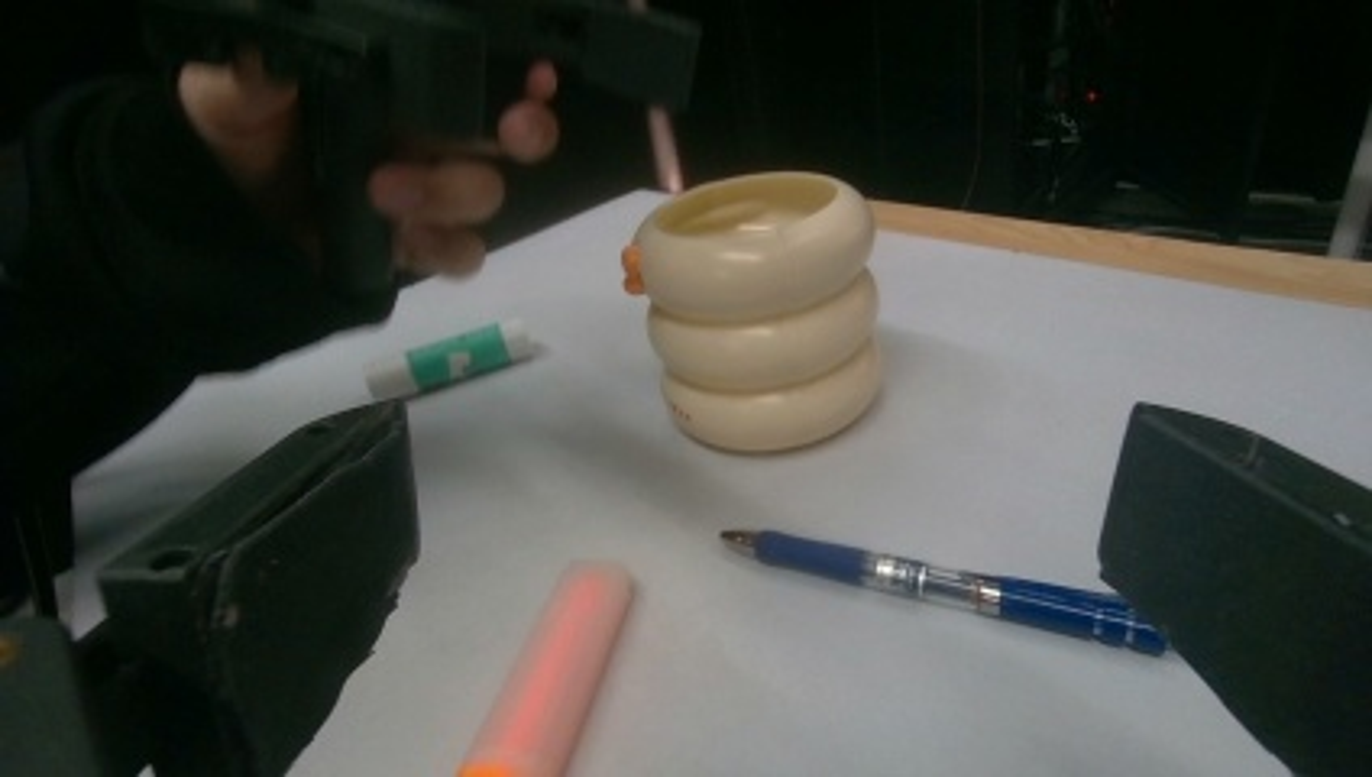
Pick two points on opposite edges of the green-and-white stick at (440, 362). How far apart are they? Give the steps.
Real size ≈ 9.3 cm
Endpoints: (371, 385), (525, 336)
Size in the image = √((525 - 371)² + (385 - 336)²) = 162 px
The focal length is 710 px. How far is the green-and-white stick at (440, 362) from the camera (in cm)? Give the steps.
Depth = focal length × real size / size in the image = 710 × 9.3 / 162 = 40.8 cm
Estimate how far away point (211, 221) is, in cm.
24.3
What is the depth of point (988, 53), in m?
1.380
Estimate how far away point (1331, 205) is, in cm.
150.6
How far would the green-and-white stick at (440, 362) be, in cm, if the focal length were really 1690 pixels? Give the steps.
Depth = focal length × real size / size in the image = 1690 × 9.3 / 162 = 97.0 cm
